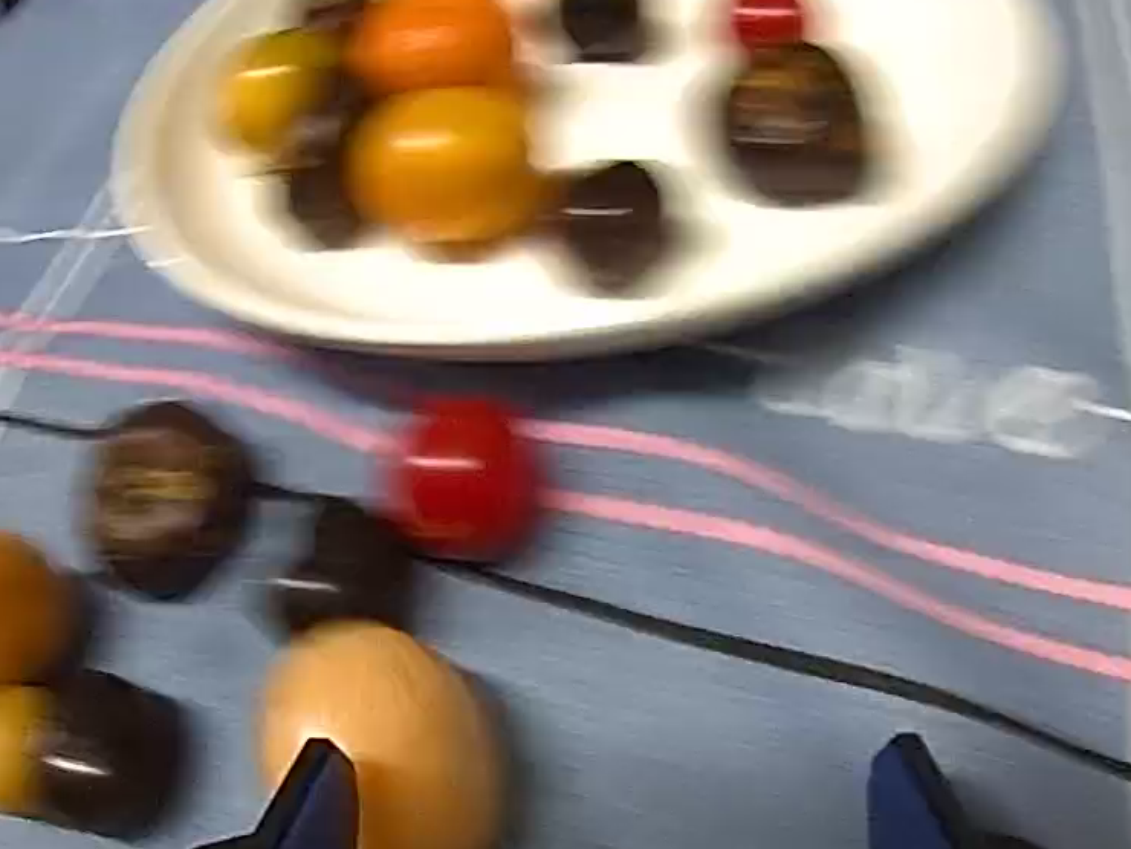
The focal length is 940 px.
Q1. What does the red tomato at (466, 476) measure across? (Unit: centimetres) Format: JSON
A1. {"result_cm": 2.7}

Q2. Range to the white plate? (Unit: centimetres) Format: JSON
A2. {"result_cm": 22.8}

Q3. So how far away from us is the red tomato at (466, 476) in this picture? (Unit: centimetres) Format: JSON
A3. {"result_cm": 17.0}

